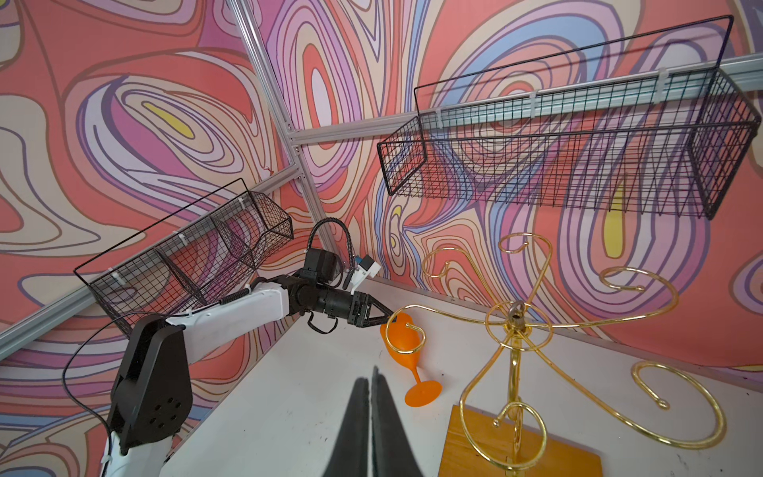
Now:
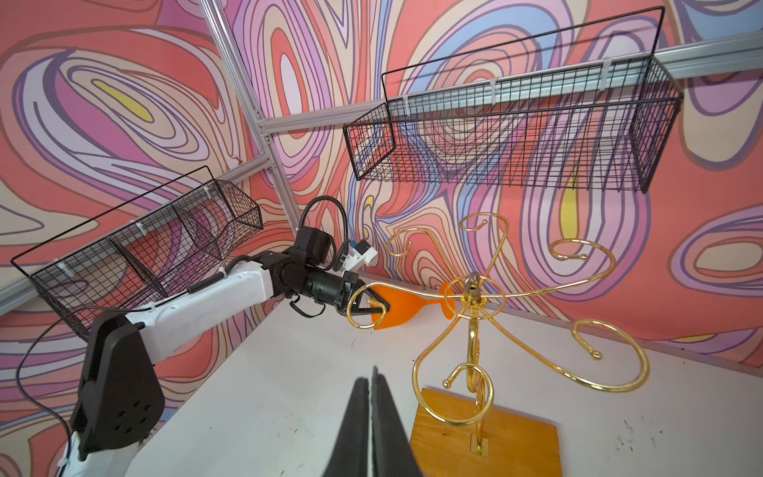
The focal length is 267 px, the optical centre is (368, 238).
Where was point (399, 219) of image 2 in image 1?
[428, 229]
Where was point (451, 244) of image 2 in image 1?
[482, 257]
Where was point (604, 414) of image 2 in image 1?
[653, 447]
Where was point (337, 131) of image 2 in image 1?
[366, 143]
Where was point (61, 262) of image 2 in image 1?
[115, 272]
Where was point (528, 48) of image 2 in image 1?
[572, 59]
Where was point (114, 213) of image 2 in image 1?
[160, 225]
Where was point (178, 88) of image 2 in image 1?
[216, 105]
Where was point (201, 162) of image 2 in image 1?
[236, 175]
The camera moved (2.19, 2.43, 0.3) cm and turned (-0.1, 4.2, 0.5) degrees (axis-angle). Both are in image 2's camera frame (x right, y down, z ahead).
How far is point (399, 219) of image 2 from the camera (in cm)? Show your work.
Match in image 1: (428, 229)
Lens distortion: small
Corrected for the turn = (428, 229) rotated by (0.1, -4.2, -0.5) degrees = (408, 228)
Parallax in x = 408 − 399 = 9 px, too small to triangulate
Depth ≈ 71.7 cm
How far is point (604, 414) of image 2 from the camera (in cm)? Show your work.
Match in image 1: (653, 447)
Lens distortion: small, but non-square pixels can throw off triangulation
Depth ≈ 43.5 cm
